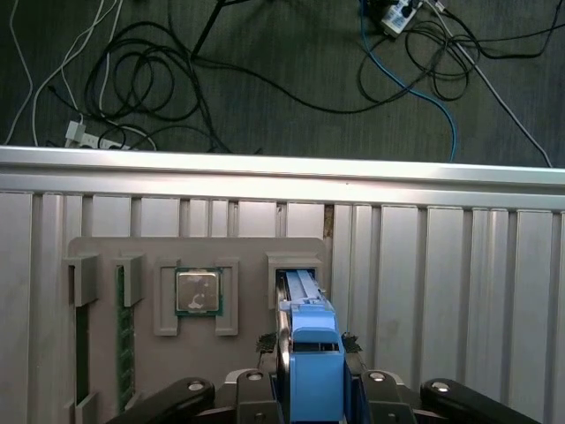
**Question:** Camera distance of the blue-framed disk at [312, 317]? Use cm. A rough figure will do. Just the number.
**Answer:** 15

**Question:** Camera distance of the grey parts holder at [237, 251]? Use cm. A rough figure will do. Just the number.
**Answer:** 28

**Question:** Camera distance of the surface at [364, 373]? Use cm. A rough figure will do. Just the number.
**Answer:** 12

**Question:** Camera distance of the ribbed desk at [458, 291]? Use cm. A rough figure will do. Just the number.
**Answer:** 30

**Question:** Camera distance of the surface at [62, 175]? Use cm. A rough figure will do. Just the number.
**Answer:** 28

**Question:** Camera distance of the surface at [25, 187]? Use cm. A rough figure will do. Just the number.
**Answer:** 28

